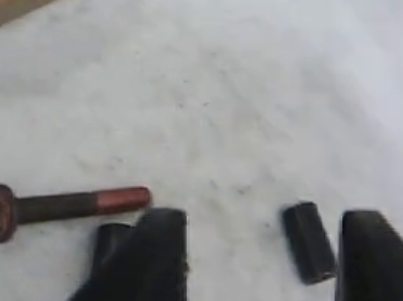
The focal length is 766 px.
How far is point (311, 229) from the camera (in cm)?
35.0
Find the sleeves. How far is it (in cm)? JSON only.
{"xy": [305, 242], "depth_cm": 34.5}
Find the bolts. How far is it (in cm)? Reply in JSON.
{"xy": [58, 207], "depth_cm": 28.2}
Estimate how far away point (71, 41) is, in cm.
34.0
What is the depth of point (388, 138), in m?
0.443
